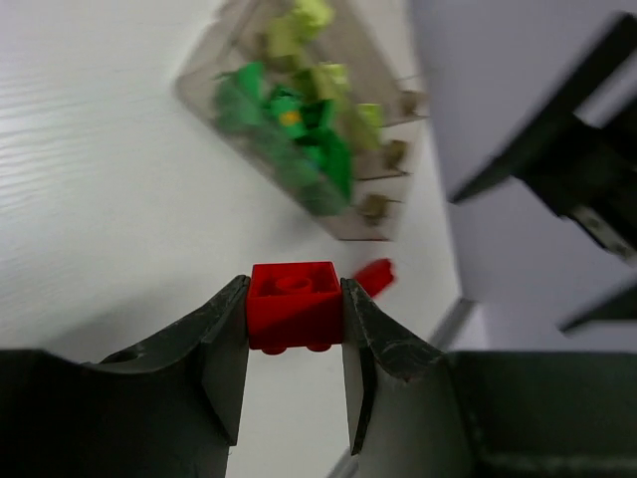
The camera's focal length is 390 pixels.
Q: Guess how far the red brick at pixel 293,295 is from the lens. Tell me briefly.
A: Estimated at 13.0 cm.
Q: Say the depth of the spot at 395,351. Tell me briefly.
A: Roughly 7.8 cm.
Q: distance camera the spot at 101,311
Tell me briefly.
A: Close to 24.5 cm.
Q: Please estimate how far the spot at 380,18 lies from the red brick at pixel 293,295. Tell me briefly.
A: About 48.1 cm.
Q: What's the distance from my viewpoint to the spot at 462,210? Answer in a sentence.
A: It's about 67.9 cm away.
Q: How far are the spot at 462,210 and the spot at 245,446 from each other? Tell me briefly.
A: Approximately 52.6 cm.
